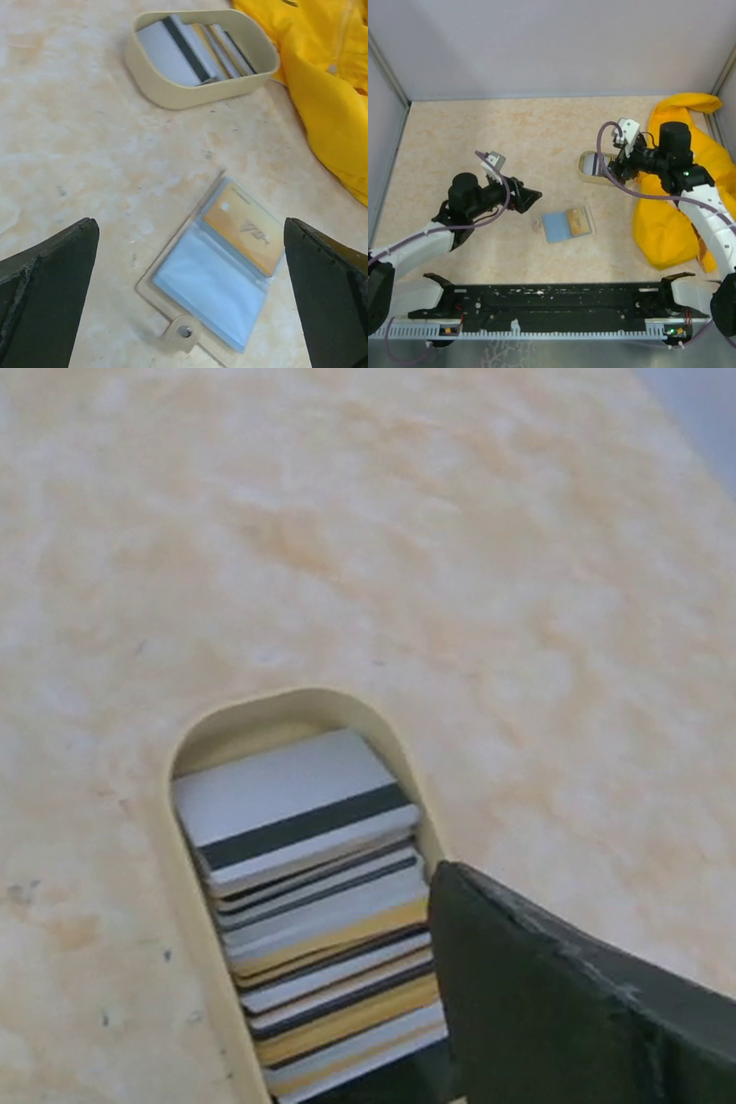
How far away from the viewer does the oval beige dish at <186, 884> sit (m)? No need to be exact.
The oval beige dish at <186, 884> sits about 0.33 m away.
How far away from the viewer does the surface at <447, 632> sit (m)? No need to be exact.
The surface at <447, 632> sits about 0.45 m away.
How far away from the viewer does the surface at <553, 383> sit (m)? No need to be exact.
The surface at <553, 383> sits about 0.54 m away.
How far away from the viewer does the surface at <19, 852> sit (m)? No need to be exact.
The surface at <19, 852> sits about 0.34 m away.
